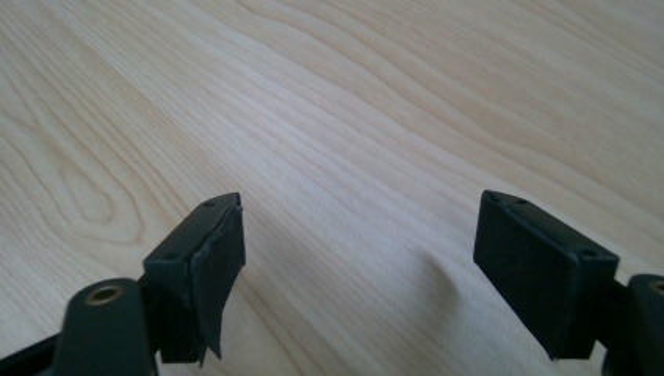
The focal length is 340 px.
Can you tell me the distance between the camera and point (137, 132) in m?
0.136

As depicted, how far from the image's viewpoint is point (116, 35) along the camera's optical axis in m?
0.161

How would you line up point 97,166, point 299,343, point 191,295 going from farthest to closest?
point 97,166 > point 299,343 > point 191,295

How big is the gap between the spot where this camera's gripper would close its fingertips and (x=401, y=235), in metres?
0.021

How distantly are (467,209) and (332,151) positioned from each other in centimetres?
5.7

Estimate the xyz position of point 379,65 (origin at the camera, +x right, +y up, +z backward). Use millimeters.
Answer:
(23, 59, -162)

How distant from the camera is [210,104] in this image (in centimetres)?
14.5

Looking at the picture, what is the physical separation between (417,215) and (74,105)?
0.147 metres

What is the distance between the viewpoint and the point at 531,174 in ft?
0.455

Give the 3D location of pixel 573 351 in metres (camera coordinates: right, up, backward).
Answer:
(0.048, -0.032, -0.066)

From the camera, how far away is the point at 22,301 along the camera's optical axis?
0.105 meters

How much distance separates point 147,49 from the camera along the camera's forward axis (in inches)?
6.20

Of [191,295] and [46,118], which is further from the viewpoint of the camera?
[46,118]

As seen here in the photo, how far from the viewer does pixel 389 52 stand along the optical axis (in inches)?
6.54

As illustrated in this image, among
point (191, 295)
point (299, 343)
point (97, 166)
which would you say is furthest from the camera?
point (97, 166)

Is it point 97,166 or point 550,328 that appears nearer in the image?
point 550,328

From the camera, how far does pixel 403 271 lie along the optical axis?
11.7cm

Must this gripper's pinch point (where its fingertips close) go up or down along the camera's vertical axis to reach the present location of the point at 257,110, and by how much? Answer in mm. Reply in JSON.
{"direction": "up", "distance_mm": 42}

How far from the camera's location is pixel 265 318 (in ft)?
0.352

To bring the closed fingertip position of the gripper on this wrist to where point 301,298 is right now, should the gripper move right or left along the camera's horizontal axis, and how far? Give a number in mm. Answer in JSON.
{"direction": "left", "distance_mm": 19}

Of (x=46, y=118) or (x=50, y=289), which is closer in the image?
(x=50, y=289)

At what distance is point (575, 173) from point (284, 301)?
0.420 feet

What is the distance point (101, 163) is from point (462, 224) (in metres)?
0.139

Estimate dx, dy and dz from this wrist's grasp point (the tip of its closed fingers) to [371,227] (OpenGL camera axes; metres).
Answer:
(0.006, -0.006, -0.011)

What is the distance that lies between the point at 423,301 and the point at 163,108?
0.417 feet

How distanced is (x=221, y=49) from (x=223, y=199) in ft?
0.337

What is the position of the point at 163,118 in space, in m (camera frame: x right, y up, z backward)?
(-0.069, 0.029, -0.140)
